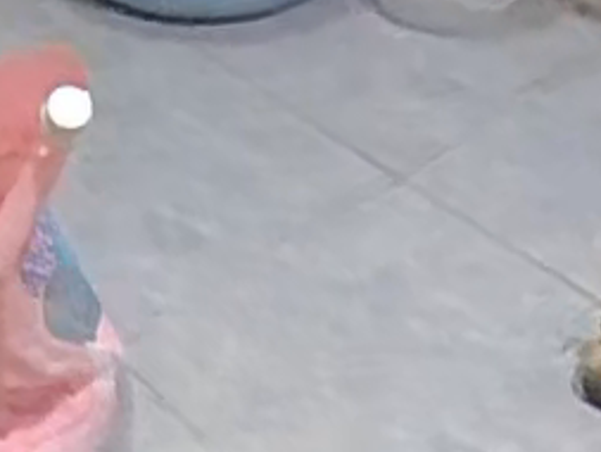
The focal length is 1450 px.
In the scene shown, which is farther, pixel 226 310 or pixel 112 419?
pixel 226 310

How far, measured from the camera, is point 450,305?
1.100m

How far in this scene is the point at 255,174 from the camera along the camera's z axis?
4.008 feet

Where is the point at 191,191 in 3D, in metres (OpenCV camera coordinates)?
(-0.089, -0.028, 1.186)

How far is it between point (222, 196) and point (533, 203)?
0.255 metres

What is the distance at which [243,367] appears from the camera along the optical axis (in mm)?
1032

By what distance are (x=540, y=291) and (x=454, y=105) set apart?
0.250m

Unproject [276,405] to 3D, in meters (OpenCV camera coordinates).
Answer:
(-0.017, 0.124, 1.009)

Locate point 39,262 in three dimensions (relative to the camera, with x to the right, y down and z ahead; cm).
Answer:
(-17.5, 2.5, 96.4)

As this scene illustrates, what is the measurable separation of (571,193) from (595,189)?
0.064 ft

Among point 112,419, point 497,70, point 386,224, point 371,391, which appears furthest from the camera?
point 497,70

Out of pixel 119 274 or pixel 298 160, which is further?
pixel 298 160

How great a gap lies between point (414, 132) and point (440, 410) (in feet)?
1.092

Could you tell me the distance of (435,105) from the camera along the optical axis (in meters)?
1.287

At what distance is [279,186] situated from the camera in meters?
1.215

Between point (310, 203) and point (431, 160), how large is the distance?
12.3cm

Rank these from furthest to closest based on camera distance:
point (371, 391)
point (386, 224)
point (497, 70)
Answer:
point (497, 70) → point (386, 224) → point (371, 391)

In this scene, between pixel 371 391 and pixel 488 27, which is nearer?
pixel 371 391

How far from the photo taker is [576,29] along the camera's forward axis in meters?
1.378

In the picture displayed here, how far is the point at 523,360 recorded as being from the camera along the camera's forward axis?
41.21 inches

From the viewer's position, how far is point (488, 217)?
119.6 centimetres

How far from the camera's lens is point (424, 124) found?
1.279 meters

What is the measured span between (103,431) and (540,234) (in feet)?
1.375
